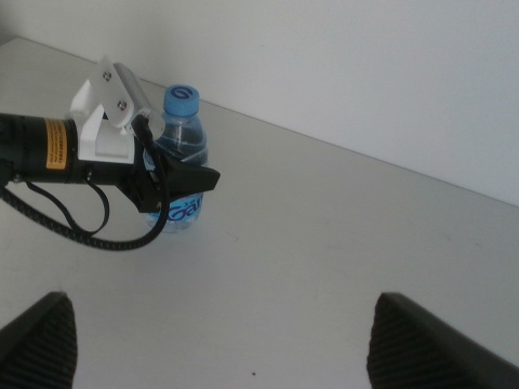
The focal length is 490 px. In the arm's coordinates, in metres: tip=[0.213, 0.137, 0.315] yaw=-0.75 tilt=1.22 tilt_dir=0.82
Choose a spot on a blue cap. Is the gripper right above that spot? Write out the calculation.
Blue cap: pixel (182, 95)
Spot straight below the gripper: below the image
Error right in the image ≈ -0.026 m
Error up in the image ≈ 0.336 m
Image right, in the arm's axes = (cos(yaw), sin(yaw)) = (cos(-0.75), sin(-0.75)) = (0.732, -0.682)
Image up, in the arm's axes = (-sin(yaw), cos(yaw)) = (0.682, 0.732)
Move = error right × image right + error up × image up = -0.026 × (0.732, -0.682) + 0.336 × (0.682, 0.732) = (0.210, 0.264) m
Goal = tip + move = (0.213, 0.137) + (0.210, 0.264) = (0.423, 0.401) m
Distance to move = √(0.210² + 0.264²) = 0.337 m
Lined up (within 0.02 m)? 0.337 ≥ 0.02, so no
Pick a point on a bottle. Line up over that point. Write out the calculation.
Bottle: pixel (182, 141)
Spot straight below the gripper: below the image
Error right in the image ≈ -0.026 m
Error up in the image ≈ 0.314 m
Image right, in the arm's axes = (cos(yaw), sin(yaw)) = (cos(-0.75), sin(-0.75)) = (0.732, -0.682)
Image up, in the arm's axes = (-sin(yaw), cos(yaw)) = (0.682, 0.732)
Move = error right × image right + error up × image up = -0.026 × (0.732, -0.682) + 0.314 × (0.682, 0.732) = (0.195, 0.248) m
Goal = tip + move = (0.213, 0.137) + (0.195, 0.248) = (0.408, 0.385) m
Distance to move = √(0.195² + 0.248²) = 0.315 m
Lined up already (within 0.02 m)? 0.315 ≥ 0.02, so no
